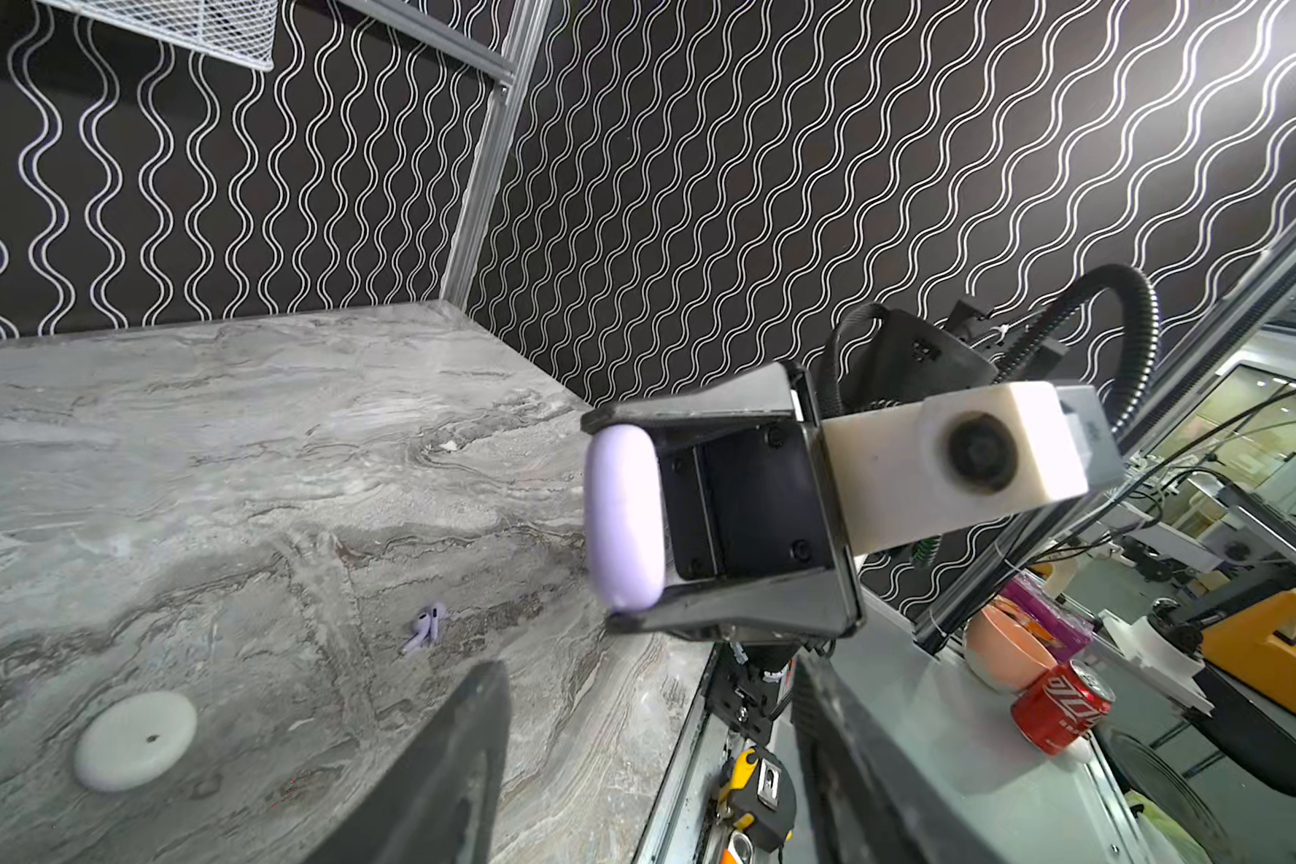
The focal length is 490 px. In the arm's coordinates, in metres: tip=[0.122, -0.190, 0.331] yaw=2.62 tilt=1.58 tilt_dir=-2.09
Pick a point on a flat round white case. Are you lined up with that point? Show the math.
Flat round white case: at (136, 741)
Spot straight below the gripper: below the picture
Offset right in the picture ≈ -0.186 m
Offset up in the picture ≈ 0.117 m
Picture right, in the arm's axes = (cos(yaw), sin(yaw)) = (cos(2.62), sin(2.62)) = (-0.867, 0.498)
Picture up, in the arm's axes = (-sin(yaw), cos(yaw)) = (-0.498, -0.867)
Move = offset right * picture right + offset up * picture up = -0.186 * (-0.867, 0.498) + 0.117 * (-0.498, -0.867) = (0.103, -0.194) m
Goal = tip + move = (0.122, -0.190) + (0.103, -0.194) = (0.225, -0.384) m
Distance to move = sqrt(0.103^2 + (-0.194)^2) = 0.220 m
Lined up (within 0.02 m)? 0.220 >= 0.02, so no
